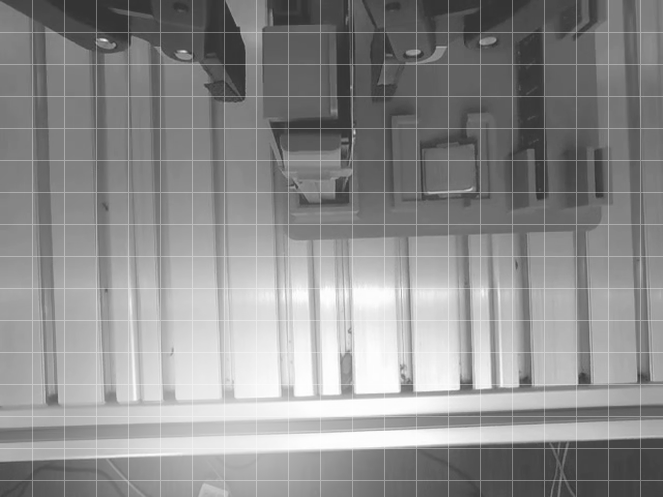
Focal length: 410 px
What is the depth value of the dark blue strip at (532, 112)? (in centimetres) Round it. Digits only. 25
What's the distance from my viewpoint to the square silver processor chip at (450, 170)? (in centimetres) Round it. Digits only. 26
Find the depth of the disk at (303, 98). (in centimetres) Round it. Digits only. 11
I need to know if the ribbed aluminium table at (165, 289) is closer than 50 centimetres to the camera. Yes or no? yes
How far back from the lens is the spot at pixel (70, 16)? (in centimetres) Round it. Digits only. 9
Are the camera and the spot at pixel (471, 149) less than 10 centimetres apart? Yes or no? no
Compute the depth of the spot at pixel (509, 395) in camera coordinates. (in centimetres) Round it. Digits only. 27
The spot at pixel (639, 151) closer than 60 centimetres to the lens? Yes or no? yes
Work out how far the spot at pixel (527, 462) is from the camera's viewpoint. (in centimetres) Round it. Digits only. 110
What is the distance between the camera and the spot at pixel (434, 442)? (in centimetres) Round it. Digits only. 27
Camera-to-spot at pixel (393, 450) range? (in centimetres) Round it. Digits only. 109
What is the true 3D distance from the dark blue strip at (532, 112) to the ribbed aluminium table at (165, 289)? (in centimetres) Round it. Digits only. 26
